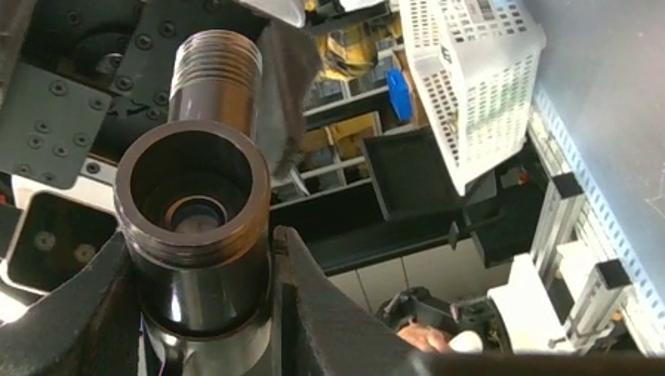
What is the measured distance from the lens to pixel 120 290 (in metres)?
0.102

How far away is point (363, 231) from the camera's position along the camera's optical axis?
14.068 ft

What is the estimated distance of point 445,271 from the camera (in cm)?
430.1

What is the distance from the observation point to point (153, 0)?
0.664 feet

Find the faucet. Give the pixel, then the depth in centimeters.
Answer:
(194, 206), 11.9 centimeters

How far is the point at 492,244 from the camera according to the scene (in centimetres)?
377.7

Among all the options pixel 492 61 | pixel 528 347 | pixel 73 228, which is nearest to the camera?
pixel 73 228

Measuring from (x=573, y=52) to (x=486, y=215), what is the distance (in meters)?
3.004

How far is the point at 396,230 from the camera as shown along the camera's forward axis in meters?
4.232

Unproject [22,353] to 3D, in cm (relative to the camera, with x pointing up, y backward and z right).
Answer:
(-2.0, -7.2, -3.7)

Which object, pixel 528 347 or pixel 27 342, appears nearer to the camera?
pixel 27 342

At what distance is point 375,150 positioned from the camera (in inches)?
133.86

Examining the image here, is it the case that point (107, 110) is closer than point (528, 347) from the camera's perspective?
Yes

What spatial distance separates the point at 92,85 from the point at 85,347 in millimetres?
162

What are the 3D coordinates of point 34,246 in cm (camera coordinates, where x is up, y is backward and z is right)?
(-2.5, -25.8, -12.7)

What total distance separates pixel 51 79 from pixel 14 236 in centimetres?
8.1

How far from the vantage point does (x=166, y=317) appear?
4.64 inches

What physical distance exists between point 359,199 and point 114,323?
4444 mm
